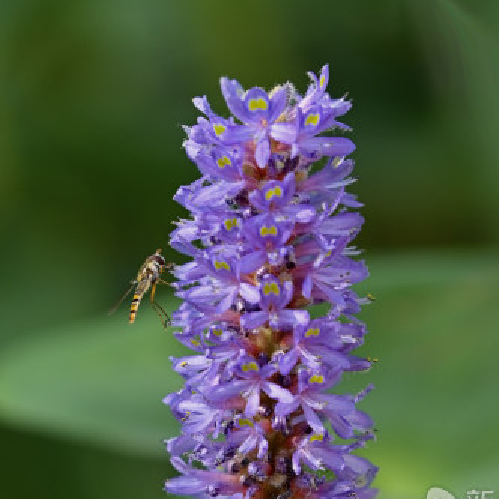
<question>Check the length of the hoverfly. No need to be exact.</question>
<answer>about 11 mm</answer>
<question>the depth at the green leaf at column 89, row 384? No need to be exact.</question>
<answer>about 416 mm</answer>
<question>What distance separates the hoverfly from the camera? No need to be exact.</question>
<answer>about 299 mm</answer>
